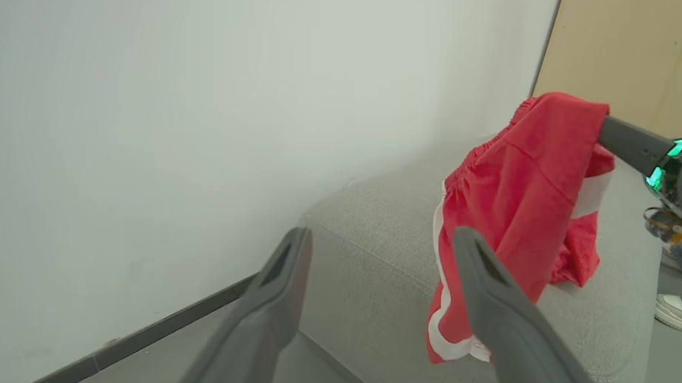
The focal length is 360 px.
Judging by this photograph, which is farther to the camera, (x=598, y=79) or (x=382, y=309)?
(x=598, y=79)

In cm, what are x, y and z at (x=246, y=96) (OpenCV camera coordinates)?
(-19.1, -19.3, 76.5)

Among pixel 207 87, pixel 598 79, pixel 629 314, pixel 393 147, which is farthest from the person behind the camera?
pixel 598 79

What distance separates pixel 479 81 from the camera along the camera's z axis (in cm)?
151.9

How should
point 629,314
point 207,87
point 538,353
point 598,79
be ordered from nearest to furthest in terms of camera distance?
point 538,353 → point 629,314 → point 207,87 → point 598,79

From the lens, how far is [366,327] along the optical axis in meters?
0.545

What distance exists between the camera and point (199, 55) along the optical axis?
0.671 meters

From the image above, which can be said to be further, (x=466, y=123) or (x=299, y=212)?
(x=466, y=123)

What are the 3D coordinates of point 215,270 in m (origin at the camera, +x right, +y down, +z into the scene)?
(-0.288, 0.186, 0.886)

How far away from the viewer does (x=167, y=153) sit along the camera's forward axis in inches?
27.47

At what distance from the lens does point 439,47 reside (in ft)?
3.944

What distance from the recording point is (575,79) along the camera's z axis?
5.404 ft

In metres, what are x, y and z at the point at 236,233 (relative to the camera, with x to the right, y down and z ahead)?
(-0.241, 0.099, 0.886)

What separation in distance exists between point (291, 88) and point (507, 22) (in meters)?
1.180

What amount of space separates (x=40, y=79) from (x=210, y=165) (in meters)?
0.299

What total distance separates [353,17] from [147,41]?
471mm

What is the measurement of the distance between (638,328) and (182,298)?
0.854 m

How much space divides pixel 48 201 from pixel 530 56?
205.4 centimetres

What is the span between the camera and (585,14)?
153.1 centimetres

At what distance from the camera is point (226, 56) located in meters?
0.705

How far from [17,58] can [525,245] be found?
65.1 cm

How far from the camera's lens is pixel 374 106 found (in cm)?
107.2

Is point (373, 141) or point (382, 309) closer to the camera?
point (382, 309)
